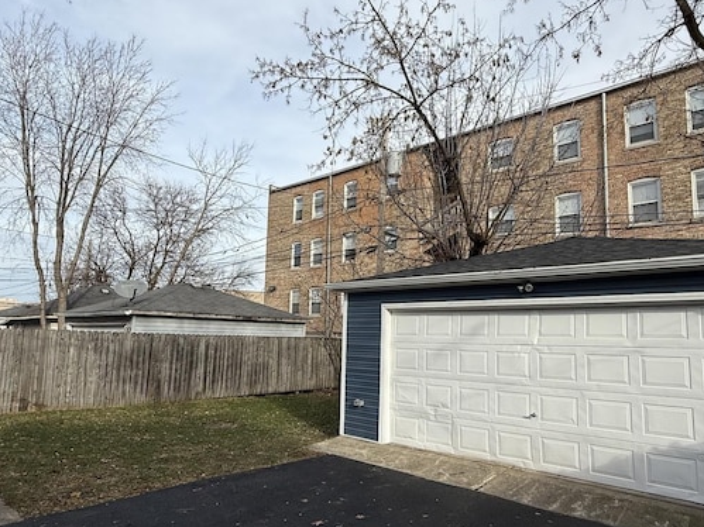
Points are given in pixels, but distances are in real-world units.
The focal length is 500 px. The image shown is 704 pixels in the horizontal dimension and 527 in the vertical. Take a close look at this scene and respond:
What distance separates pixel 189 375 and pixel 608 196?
13763 mm

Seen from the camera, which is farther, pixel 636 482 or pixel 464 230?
pixel 464 230

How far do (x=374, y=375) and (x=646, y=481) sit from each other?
153 inches

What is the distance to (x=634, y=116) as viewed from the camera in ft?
51.4

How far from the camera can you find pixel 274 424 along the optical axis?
953 centimetres

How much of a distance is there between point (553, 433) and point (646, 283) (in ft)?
6.59

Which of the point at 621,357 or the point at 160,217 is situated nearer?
the point at 621,357

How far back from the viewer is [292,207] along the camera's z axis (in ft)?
86.3

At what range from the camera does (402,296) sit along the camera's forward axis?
7536mm

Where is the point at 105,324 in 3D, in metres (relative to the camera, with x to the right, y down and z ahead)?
(-8.24, 2.07, 17.08)

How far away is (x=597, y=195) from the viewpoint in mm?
15942

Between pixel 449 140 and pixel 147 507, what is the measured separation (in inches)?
413

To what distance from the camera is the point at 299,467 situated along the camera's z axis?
6336 millimetres

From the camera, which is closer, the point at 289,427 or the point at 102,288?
the point at 289,427

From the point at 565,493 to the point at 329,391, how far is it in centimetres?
1121

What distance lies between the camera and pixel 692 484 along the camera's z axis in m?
4.70

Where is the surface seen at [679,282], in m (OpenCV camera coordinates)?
(3.43, 0.20, 5.05)

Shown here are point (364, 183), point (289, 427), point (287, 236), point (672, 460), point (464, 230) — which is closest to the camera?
point (672, 460)

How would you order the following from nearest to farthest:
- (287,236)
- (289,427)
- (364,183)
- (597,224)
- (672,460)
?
1. (672,460)
2. (289,427)
3. (597,224)
4. (364,183)
5. (287,236)

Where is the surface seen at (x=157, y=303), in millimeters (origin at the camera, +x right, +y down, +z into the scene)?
(-6117, 1284, 16035)

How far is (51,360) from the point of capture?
36.6ft

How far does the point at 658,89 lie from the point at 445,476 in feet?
46.0

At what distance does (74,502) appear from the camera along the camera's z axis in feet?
16.5
